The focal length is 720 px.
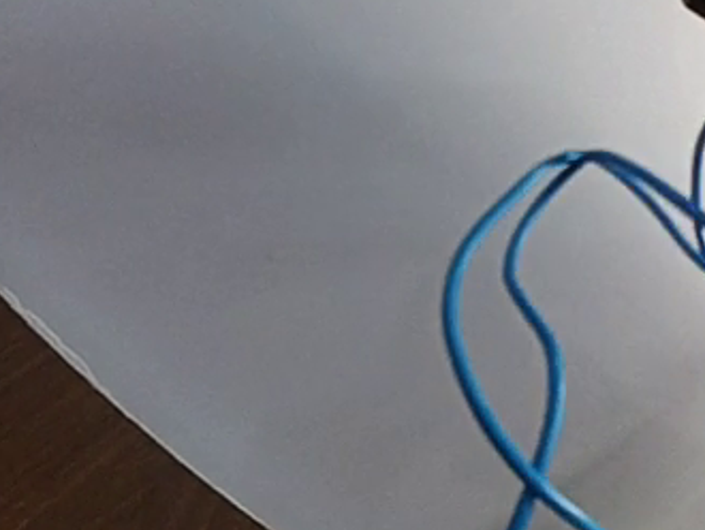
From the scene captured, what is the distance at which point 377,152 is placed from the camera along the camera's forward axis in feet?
1.876

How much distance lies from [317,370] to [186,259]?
141mm

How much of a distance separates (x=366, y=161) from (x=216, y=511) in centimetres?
29.7

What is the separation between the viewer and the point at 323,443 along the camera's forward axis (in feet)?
1.981

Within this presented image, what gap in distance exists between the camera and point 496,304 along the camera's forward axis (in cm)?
58.1

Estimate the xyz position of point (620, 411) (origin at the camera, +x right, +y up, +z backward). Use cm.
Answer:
(23.2, -13.1, -59.2)

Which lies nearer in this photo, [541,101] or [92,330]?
[541,101]

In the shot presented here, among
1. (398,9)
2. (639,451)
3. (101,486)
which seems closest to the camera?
(101,486)

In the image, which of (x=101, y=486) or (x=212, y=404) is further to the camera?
(x=212, y=404)

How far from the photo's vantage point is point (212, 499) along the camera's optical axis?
53.0cm

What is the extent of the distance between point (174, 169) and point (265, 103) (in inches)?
3.67

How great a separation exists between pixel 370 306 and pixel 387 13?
0.238m

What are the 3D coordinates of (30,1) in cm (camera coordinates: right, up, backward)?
(-29.1, 22.3, -56.7)

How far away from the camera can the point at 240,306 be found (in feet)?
1.942

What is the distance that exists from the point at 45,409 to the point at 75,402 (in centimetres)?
3.7

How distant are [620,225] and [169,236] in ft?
1.235

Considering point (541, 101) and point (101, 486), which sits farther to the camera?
point (541, 101)

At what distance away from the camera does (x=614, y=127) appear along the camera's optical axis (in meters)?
0.561

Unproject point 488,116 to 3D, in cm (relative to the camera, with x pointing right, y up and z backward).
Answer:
(10.8, 12.0, -56.5)

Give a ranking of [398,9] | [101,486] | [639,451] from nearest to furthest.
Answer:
1. [101,486]
2. [398,9]
3. [639,451]

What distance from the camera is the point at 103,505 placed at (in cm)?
42.9

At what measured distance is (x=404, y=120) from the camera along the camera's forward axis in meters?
0.568

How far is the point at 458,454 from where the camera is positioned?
602 millimetres
